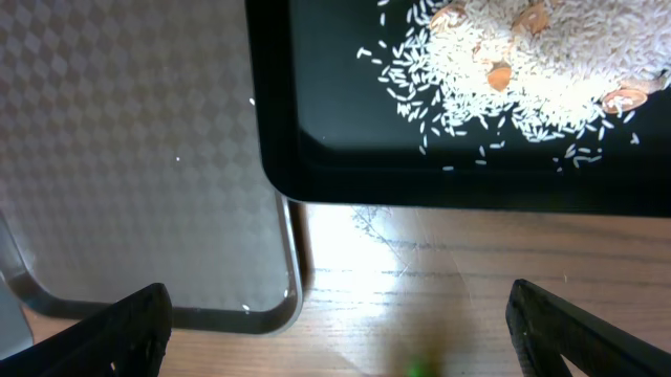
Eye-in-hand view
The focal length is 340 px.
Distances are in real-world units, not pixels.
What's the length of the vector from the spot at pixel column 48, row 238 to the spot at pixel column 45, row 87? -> Around 13.8 centimetres, point to point.
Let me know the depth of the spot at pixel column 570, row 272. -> It's about 22.0 centimetres away.
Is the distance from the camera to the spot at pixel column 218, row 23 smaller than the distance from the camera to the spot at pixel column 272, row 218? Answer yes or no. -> Yes.
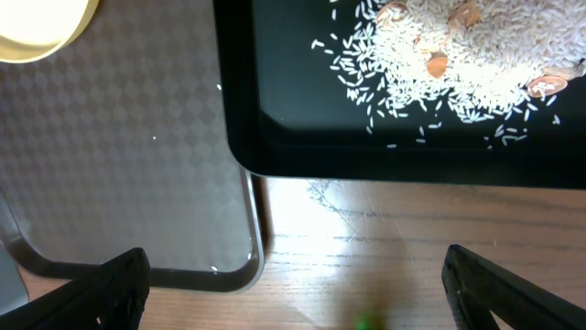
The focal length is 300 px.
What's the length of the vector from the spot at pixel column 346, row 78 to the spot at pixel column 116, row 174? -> Around 21.9 centimetres, point to point.
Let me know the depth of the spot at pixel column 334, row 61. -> It's about 20.1 centimetres away.
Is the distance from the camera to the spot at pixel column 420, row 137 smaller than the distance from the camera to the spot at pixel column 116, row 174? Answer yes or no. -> Yes.
